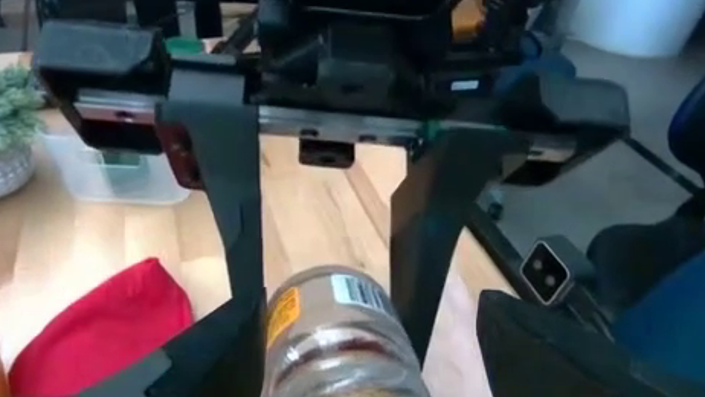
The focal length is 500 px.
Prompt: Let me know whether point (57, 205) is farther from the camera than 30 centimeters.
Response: Yep

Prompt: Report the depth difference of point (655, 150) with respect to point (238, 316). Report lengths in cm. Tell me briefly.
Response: by 214.1 centimeters

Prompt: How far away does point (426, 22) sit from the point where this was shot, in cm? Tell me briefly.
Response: 15.8 centimeters from the camera.

